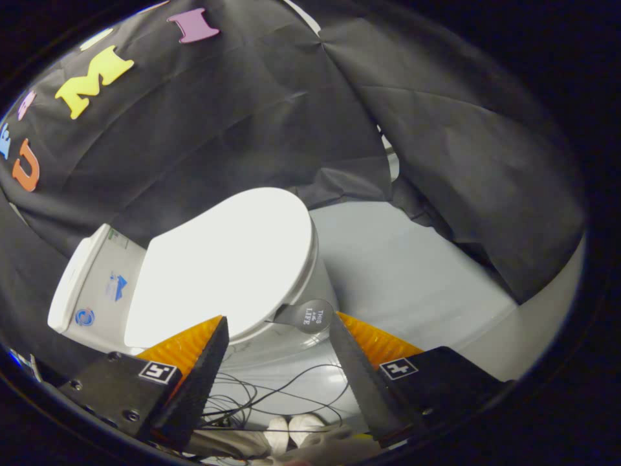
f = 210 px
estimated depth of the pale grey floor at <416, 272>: 65.6 cm
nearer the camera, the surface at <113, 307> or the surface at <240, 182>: the surface at <113, 307>
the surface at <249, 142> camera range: 84.3 cm
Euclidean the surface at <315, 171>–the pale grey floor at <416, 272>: 73.1 cm
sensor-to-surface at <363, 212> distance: 98.0 cm
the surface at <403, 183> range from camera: 87.2 cm
